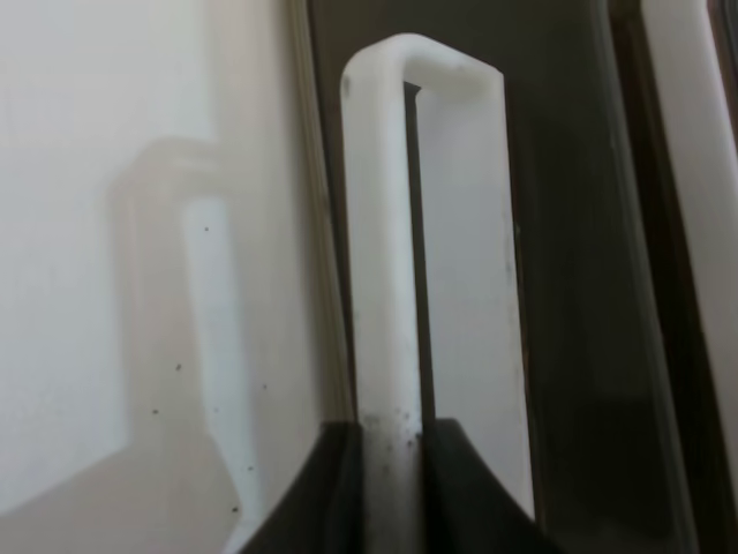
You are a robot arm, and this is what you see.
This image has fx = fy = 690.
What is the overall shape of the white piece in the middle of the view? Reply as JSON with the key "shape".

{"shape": "elongated rectangular loop"}

distance from camera to the spot at pixel (52, 192)? No need to be exact.

13 cm.

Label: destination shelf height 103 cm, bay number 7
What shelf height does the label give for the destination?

The label gives a shelf height of 103 cm.

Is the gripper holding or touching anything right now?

Its dark fingers at the bottom edge appear to be closed on or around a white bar-shaped handle.

Now determine: the spot at pixel (83, 234) or the spot at pixel (379, 125), which is farther from the camera?

The spot at pixel (83, 234) lies farther out.

Find the depth of the handle at (381, 231). No need to be exact.

Looks like 11 cm.

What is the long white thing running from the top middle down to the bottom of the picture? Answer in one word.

Handle

